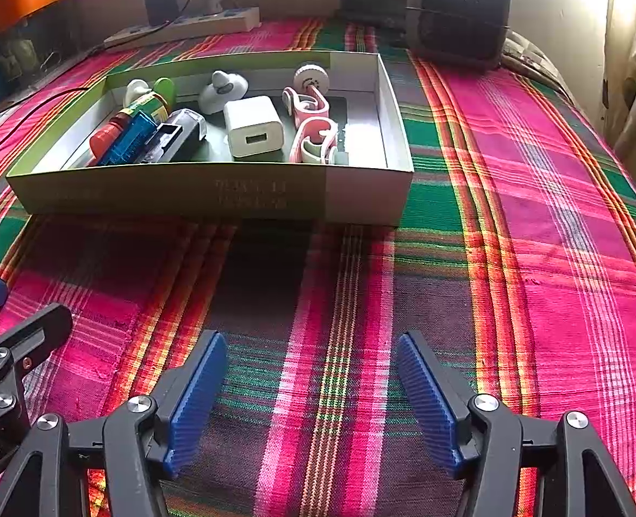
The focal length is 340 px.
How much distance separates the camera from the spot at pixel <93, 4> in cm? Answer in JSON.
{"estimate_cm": 39.9}
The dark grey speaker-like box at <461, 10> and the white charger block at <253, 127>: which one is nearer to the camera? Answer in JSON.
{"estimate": "white charger block"}
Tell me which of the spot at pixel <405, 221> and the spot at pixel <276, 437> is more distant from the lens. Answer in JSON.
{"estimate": "spot at pixel <405, 221>"}
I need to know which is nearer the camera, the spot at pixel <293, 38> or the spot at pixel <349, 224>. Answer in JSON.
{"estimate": "spot at pixel <349, 224>"}
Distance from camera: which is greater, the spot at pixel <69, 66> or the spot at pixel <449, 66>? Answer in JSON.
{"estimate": "spot at pixel <69, 66>"}
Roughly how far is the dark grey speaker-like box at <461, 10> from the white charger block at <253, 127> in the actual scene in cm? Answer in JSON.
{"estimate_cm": 28.3}
